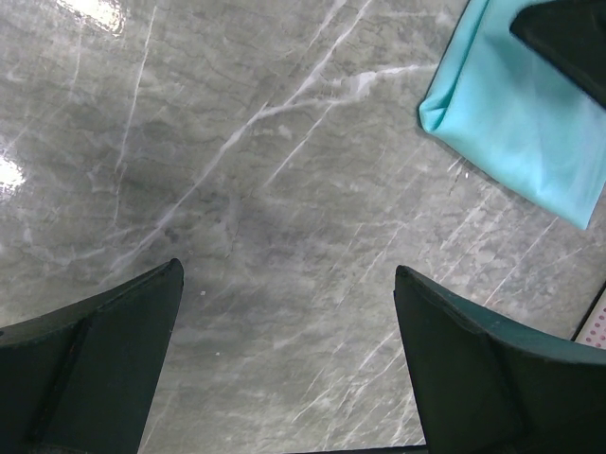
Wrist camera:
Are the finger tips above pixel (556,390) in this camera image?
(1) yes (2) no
1
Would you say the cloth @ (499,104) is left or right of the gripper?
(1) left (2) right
2
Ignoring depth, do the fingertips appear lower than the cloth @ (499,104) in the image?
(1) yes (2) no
1
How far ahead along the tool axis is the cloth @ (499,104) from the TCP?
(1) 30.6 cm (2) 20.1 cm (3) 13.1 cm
3
